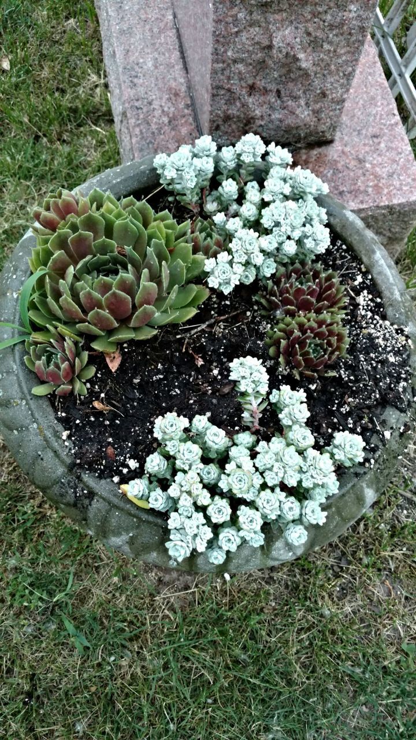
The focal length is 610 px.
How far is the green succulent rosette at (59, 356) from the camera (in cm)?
59.7
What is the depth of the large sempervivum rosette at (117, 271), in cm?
60.2
